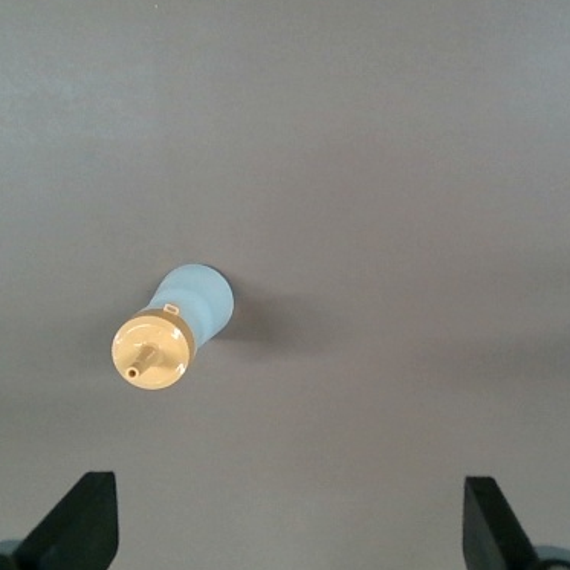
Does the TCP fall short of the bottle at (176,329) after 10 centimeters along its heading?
Yes
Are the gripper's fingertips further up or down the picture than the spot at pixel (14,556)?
Up
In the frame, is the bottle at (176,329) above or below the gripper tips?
Above
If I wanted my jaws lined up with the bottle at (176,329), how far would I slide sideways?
Left by 9.3 centimeters
